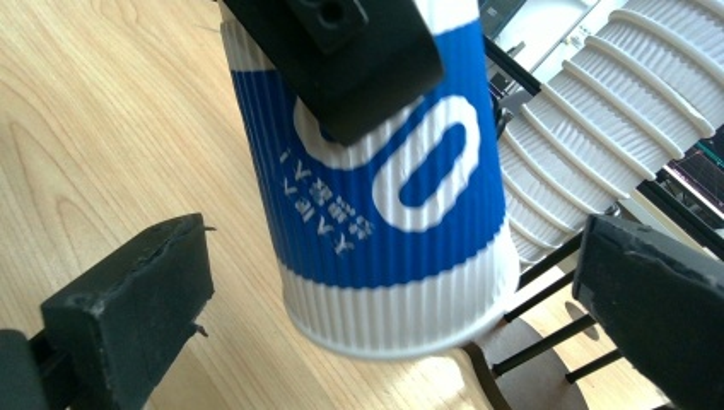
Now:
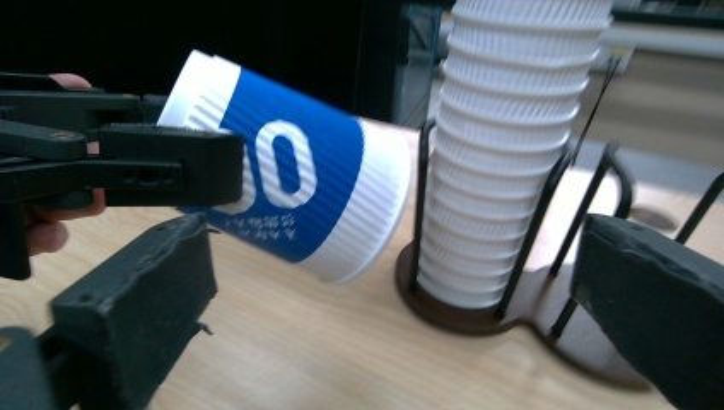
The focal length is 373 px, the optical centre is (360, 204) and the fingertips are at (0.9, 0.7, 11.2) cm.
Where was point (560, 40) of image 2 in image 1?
[715, 92]
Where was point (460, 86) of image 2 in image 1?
[581, 84]
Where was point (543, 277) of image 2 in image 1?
[499, 318]
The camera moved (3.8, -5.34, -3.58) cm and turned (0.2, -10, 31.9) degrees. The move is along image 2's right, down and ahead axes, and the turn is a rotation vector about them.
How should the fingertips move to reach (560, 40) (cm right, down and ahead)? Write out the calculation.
Same point in image 1: (715, 92)
Lens distortion: small
With the camera's turn undone = (715, 92) rotated by (-0.2, 10, -31.9) degrees = (714, -149)
Disparity in y = -149 − 40 = -189 px
Pixels from centre = -149 − 204 = -353 px
Depth = (focal length × move down − pixels from centre × move ahead) ÷ disparity = (373 × (-5.34) − (-353) × (-3.58)) ÷ (-189) = (-1991.82 − 1263.74) ÷ (-189) = -3255.56 ÷ (-189) = 17.2 cm
Right of the camera ≈ 9.3 cm
Down from the camera ≈ -7.7 cm
From the fingertips = (right, down, depth) − fingertips = (9.3, -7.7, 17.2) − (0.9, 0.7, 11.2) = (8.4, -8.4, 6.0) cm
Would closing now pinch that exact spot? no
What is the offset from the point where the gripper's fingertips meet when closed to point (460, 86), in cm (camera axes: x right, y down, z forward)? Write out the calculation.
Same point in image 1: (581, 84)
Lens distortion: small
With the camera's turn undone = (581, 84) rotated by (-0.2, 10, -31.9) degrees = (563, -55)
Disparity in y = -55 − 86 = -141 px
Pixels from centre = -55 − 204 = -259 px
Depth = (focal length × move down − pixels from centre × move ahead) ÷ disparity = (373 × (-5.34) − (-259) × (-3.58)) ÷ (-141) = (-1991.82 − 927.22) ÷ (-141) = -2919.04 ÷ (-141) = 20.7 cm
Right of the camera = (x − centre x) × depth ÷ focal length = (460 − 360) × 20.7 ÷ 373 = 5.5 cm
Down from the camera = (y − centre y) × depth ÷ focal length = (86 − 204) × 20.7 ÷ 373 = -6.5 cm
From the fingertips = (right, down, depth) − fingertips = (5.5, -6.5, 20.7) − (0.9, 0.7, 11.2) = (4.6, -7.2, 9.5) cm
Would closing now pinch that exact spot? no
